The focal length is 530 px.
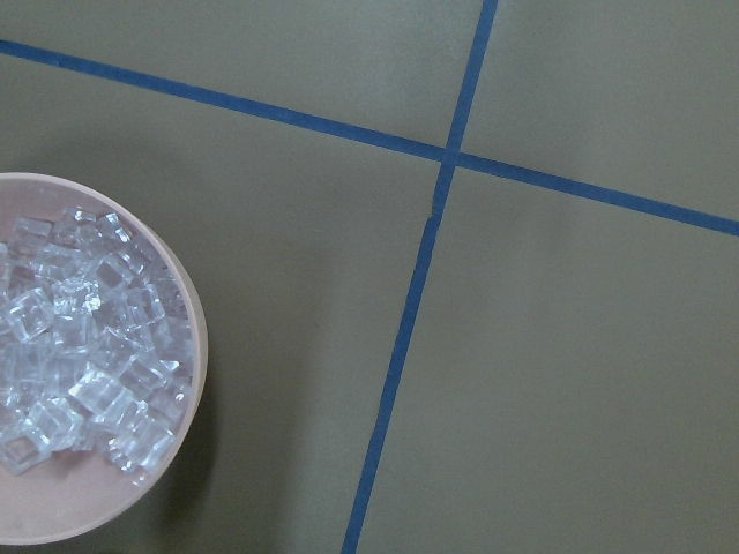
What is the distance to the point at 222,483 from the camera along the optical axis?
0.381 meters

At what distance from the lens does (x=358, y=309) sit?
379 mm

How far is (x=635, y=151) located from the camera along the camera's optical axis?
14.74 inches

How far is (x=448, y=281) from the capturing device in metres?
0.378

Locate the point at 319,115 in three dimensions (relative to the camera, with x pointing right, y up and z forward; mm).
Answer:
(-37, 113, 379)

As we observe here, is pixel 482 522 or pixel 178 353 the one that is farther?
pixel 482 522

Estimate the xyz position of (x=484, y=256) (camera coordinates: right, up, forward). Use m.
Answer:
(0.080, 0.013, 0.377)

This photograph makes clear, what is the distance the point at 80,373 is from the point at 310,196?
0.609 feet

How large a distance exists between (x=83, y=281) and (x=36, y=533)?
145mm

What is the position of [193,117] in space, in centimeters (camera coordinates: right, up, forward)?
(-12.7, 11.3, 38.1)

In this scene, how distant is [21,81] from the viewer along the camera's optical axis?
38.3 cm

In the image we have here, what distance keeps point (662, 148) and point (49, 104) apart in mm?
437

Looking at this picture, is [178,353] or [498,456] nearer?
[178,353]

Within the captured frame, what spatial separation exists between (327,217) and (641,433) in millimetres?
269

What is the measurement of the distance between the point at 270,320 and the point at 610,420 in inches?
9.84

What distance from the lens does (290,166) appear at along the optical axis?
379mm

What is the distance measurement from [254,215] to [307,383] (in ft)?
0.413

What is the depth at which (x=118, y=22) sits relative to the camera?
382 millimetres

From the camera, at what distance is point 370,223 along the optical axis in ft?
1.242

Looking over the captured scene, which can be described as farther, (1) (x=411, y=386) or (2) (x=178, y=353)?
(1) (x=411, y=386)

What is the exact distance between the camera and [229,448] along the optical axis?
38.1 cm
